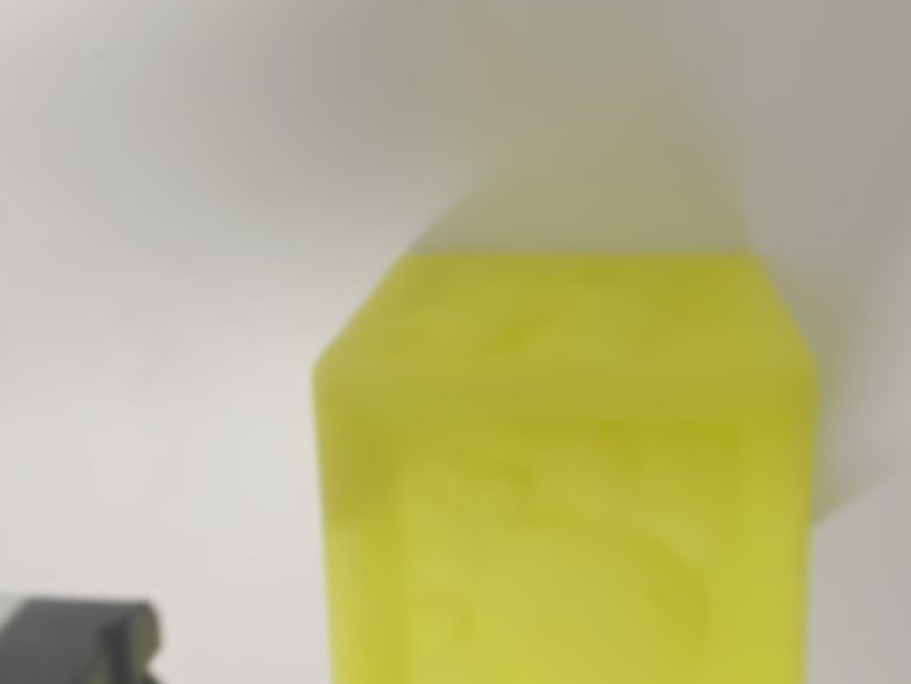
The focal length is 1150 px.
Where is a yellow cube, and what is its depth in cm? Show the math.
Pixel: (569, 439)
Edges: (326, 524), (807, 524)
Size in pixels = 807 − 326 = 481 px
True size ≈ 5.5 cm
Distance = focal length × true size / size in pixels = 1150 × 5.5 / 481 = 13.1 cm
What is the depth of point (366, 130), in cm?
16.8
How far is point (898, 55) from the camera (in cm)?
16.5
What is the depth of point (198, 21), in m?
0.16
